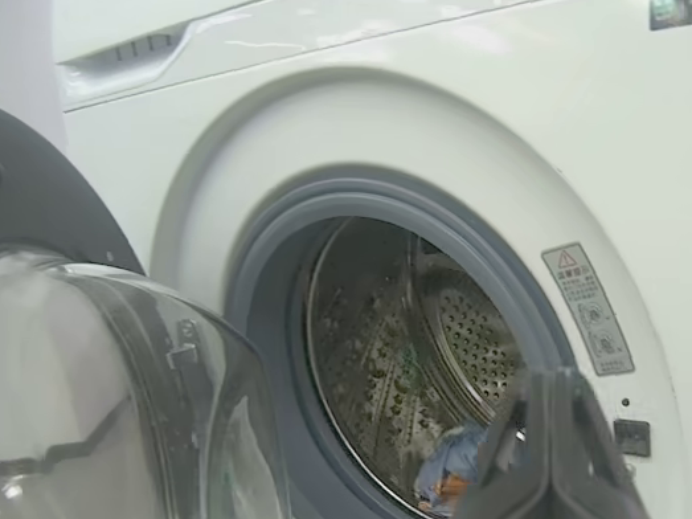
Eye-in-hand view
* **the white washing machine at (504,111) observed depth:** 34.6 centimetres
* **the point at (208,131) observed depth:** 52.6 centimetres
* **range the point at (687,25) to the white washing machine at (504,111):** 10.1 centimetres
* **sensor-to-point at (413,470) distance:** 64.4 centimetres
* **depth at the point at (555,293):** 36.2 centimetres
* **the point at (687,25) depth value:** 27.6 centimetres
* **distance from camera to the point at (242,244):** 54.4 centimetres
* **real distance the point at (192,28) to the point at (242,244):** 15.4 centimetres
